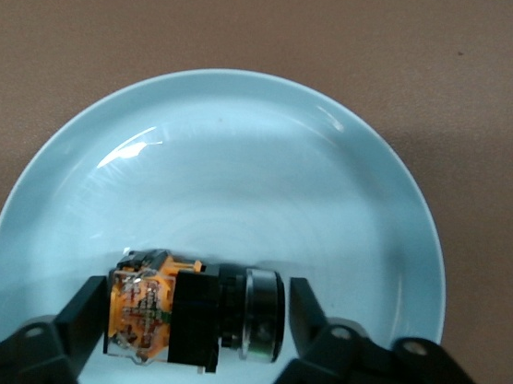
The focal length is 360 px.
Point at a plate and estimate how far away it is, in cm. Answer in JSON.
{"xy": [214, 165], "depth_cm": 15.3}
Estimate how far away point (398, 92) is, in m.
0.16
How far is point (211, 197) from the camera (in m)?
0.15
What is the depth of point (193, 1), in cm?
15.8
